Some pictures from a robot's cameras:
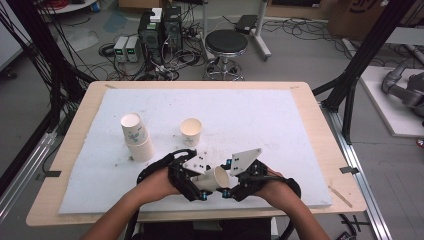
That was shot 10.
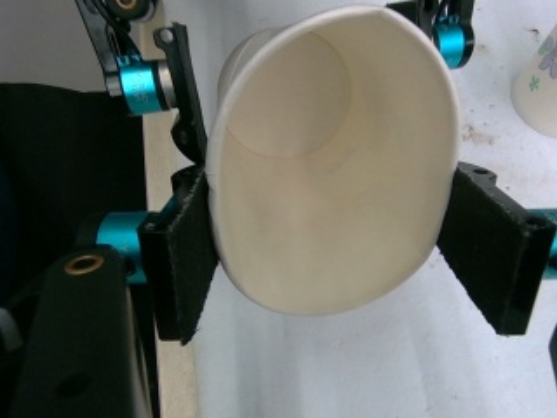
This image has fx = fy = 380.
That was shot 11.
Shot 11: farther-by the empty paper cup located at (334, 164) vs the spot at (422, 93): 54 mm
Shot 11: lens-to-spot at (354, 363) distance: 168 mm
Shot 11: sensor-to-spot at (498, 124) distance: 228 mm
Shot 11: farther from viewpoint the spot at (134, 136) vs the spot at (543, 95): the spot at (134, 136)
